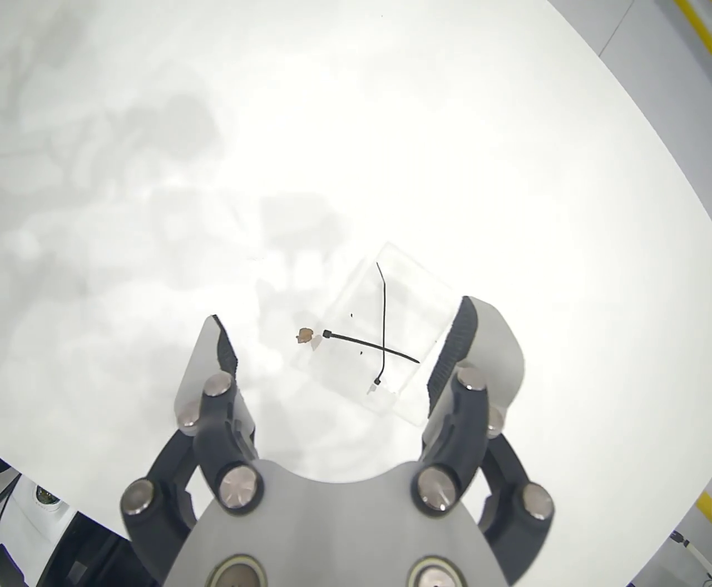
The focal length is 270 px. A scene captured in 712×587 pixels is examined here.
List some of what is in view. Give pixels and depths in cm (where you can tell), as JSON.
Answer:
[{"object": "small brown scrap", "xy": [304, 333], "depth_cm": 21.6}, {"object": "white table", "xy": [471, 139], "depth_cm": 21.5}, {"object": "clear plastic sheet", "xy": [409, 288]}]

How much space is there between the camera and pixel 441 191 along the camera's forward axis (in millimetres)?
217

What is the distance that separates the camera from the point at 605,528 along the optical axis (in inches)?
10.97

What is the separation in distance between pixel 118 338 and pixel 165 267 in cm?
6.4

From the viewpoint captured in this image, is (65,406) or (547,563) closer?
(65,406)

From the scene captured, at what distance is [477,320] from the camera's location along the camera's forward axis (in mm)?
92

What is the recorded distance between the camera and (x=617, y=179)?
23.5 cm

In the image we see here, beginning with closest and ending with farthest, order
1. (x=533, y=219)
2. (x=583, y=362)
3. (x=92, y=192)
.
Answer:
(x=92, y=192) → (x=533, y=219) → (x=583, y=362)

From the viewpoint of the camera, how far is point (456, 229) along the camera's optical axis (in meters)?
0.22

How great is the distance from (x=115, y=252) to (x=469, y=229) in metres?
0.27

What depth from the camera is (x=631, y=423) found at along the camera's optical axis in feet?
0.88

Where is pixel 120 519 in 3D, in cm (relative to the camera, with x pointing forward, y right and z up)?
(21.3, -18.4, -18.4)

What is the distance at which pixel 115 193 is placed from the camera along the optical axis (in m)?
0.19

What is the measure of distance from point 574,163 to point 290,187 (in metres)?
0.26

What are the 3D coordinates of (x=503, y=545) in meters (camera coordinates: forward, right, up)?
(0.060, 0.038, -0.058)

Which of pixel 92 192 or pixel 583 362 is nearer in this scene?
pixel 92 192

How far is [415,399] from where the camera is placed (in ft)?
0.77

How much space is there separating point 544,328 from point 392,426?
6.57 inches
